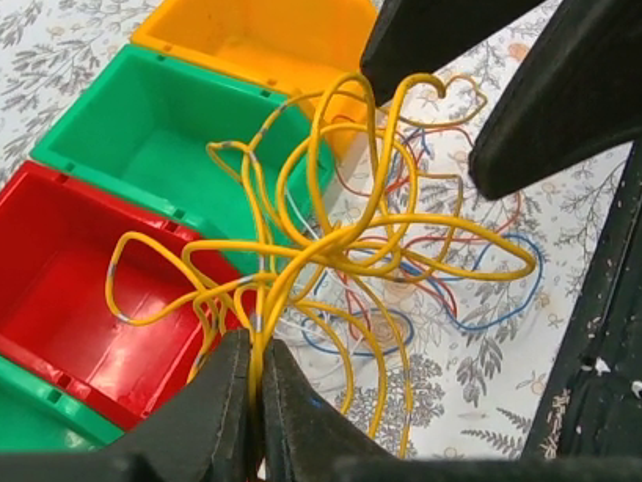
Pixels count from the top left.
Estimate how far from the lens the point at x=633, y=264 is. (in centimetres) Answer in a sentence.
Measured from the camera, the point at x=633, y=264 is 45.4 centimetres away.
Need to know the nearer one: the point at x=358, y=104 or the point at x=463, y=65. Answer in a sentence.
Comparing the point at x=358, y=104 and the point at x=463, y=65, the smaller distance from the camera belongs to the point at x=358, y=104.
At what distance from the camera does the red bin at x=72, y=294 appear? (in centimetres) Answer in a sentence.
Along the camera's viewing axis, the red bin at x=72, y=294 is 43.9 centimetres out.
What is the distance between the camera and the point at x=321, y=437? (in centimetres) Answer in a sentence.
The estimated depth of the point at x=321, y=437 from the camera is 8.4 centimetres.
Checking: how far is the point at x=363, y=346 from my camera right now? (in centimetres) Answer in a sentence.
The point at x=363, y=346 has a depth from the camera of 42.0 centimetres.
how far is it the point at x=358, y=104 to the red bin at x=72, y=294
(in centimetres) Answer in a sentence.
As the crow flies, the point at x=358, y=104 to the red bin at x=72, y=294 is 25.6 centimetres.
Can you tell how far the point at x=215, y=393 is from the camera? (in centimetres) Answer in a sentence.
Measured from the camera, the point at x=215, y=393 is 10.1 centimetres away.
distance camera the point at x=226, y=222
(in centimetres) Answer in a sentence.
Seen from the camera, the point at x=226, y=222 lies at a depth of 46.9 centimetres.
